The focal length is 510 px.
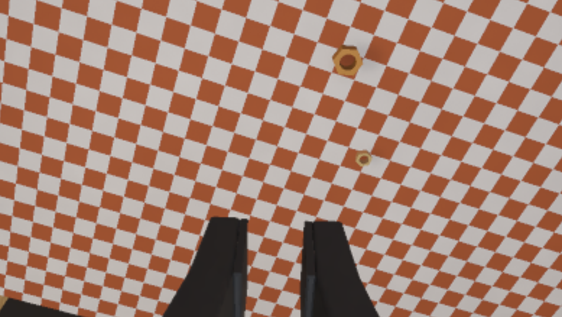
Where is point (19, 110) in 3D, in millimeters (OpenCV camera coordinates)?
(-175, -32, 335)

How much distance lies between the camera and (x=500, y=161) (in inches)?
13.76

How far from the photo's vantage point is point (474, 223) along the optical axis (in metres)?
0.375

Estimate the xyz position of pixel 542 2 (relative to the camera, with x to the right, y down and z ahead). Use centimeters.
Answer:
(15.2, -9.1, 29.7)

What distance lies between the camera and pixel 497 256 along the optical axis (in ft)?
1.280

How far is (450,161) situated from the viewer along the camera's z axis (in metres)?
0.350

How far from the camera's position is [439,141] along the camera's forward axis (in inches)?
13.49

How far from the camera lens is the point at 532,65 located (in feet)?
1.037

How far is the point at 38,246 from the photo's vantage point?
1.287 feet

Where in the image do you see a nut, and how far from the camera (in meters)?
(353, 65), 0.312 meters

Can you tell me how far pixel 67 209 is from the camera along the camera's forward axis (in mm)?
374
